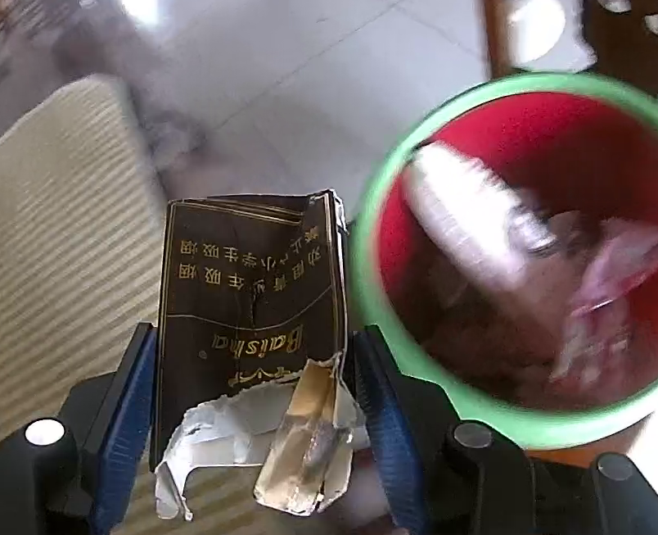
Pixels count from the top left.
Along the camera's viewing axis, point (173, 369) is 0.106m out.
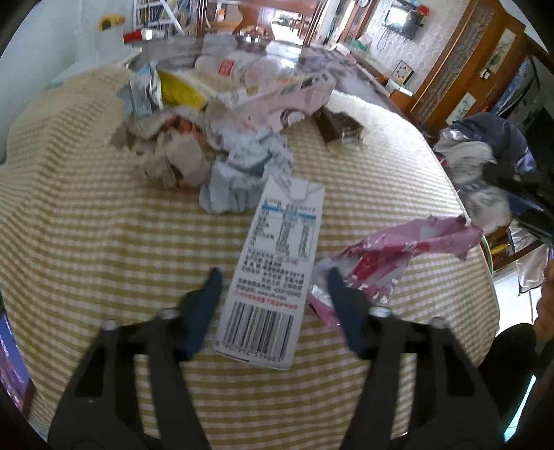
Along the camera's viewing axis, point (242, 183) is 0.147m out.
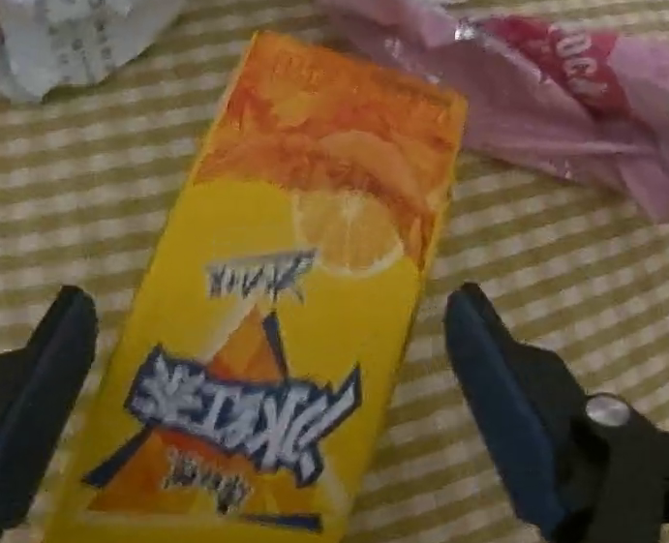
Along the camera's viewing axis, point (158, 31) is 0.157m out.
